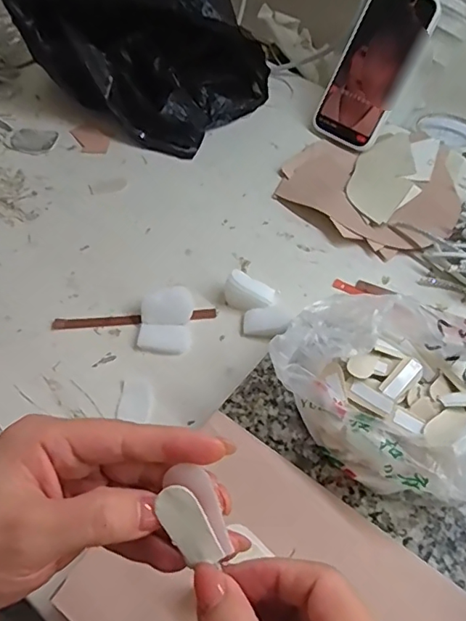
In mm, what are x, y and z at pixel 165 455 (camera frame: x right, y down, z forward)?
(-29, 63, 223)

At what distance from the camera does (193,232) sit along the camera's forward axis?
0.524m

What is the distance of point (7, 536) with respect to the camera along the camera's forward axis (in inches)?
7.86

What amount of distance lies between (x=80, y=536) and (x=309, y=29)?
2.535 ft

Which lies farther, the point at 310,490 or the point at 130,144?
the point at 130,144

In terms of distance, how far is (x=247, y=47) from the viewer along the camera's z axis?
65.4cm

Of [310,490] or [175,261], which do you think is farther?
[175,261]

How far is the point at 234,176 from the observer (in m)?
0.575

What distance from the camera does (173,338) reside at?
1.472 feet

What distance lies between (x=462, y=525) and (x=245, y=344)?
21.7 cm

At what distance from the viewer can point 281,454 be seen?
0.363 meters

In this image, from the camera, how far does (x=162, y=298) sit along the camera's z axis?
18.25 inches

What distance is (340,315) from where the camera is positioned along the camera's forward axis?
381mm

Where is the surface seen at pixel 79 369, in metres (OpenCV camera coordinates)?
(-0.126, 0.049, 0.432)

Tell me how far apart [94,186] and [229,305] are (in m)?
0.212

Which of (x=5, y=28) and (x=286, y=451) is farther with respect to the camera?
(x=5, y=28)

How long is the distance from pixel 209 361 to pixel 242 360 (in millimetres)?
28

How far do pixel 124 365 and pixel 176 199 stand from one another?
0.204m

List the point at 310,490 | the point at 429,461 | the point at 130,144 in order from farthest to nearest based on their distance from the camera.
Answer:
the point at 130,144
the point at 310,490
the point at 429,461

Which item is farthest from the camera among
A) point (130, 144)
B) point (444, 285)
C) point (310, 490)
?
point (130, 144)

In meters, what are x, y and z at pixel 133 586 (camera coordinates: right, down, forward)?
(-0.062, 0.174, 0.322)

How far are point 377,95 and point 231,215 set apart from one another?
217 mm

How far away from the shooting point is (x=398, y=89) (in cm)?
56.5
